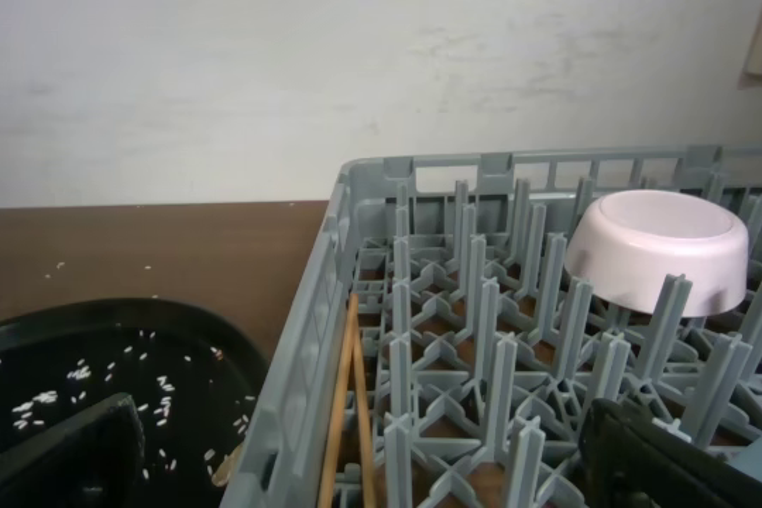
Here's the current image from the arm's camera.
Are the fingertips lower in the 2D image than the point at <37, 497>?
No.

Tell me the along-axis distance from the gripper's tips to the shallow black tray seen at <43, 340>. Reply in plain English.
I'd say 26.0 cm.

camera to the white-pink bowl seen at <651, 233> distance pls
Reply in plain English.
Depth: 30.1 cm.

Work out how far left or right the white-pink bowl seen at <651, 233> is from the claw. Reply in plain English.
Should be 19.5 cm to the right.

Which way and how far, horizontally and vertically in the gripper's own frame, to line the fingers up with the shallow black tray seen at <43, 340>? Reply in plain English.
Go 27.8 cm to the left and 16.7 cm down.

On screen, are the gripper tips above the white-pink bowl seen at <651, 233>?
No.

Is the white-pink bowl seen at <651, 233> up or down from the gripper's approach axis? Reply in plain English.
In gripper coordinates, pointing straight at the white-pink bowl seen at <651, 233> requires the gripper to move down.

